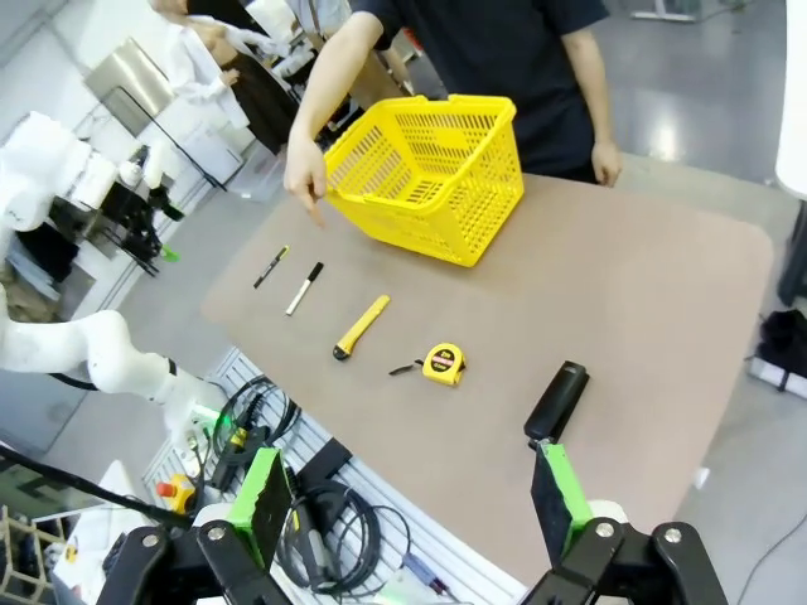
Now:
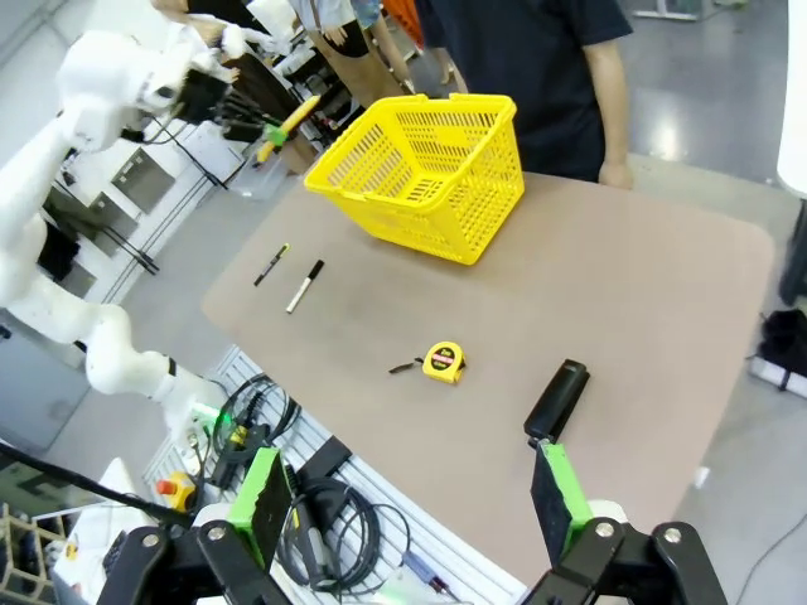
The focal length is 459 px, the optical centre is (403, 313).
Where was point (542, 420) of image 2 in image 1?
[542, 421]
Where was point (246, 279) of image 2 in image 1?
[246, 281]
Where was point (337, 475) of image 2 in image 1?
[337, 477]
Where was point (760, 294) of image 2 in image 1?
[759, 295]
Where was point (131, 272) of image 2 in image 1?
[131, 274]
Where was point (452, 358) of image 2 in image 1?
[451, 360]
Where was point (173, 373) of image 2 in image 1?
[174, 374]
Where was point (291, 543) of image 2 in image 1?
[291, 546]
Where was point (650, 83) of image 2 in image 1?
[648, 84]
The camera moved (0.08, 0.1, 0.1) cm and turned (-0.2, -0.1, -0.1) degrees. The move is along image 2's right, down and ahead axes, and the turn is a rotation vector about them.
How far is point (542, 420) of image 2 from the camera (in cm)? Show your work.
Same point in image 1: (542, 421)
Lens distortion: small
Without the rotation = (542, 421) rotated by (0.2, 0.1, 0.1) degrees = (543, 420)
Parallax in x = 543 - 542 = 1 px, too small to triangulate
Depth by eye ~ 51.7 cm
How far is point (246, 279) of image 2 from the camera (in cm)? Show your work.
Same point in image 1: (246, 281)
Lens distortion: small
Without the rotation = (246, 281) rotated by (0.2, 0.1, 0.1) degrees = (247, 279)
Parallax in x = 247 - 246 = 1 px, too small to triangulate
Depth by eye ~ 112.3 cm
